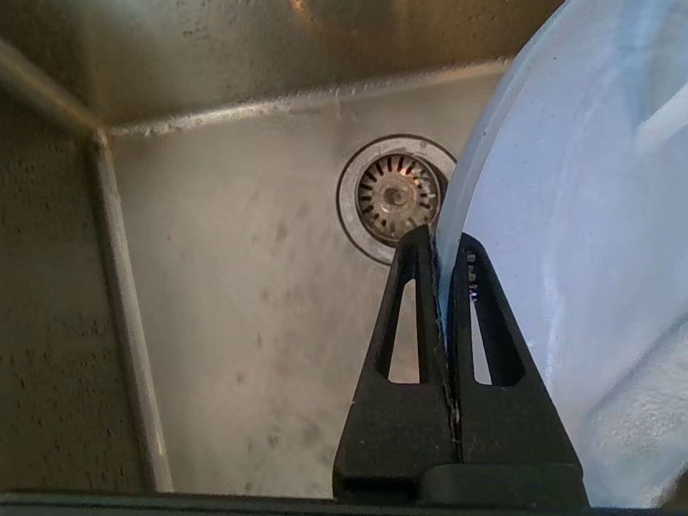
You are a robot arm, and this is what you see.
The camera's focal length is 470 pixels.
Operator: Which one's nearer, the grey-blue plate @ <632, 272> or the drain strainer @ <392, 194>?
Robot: The grey-blue plate.
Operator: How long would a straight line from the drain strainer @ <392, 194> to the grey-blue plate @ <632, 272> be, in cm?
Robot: 25.4 centimetres.
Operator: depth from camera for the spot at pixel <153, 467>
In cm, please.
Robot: 35.0 centimetres.
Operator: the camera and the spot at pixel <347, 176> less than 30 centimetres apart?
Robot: No.
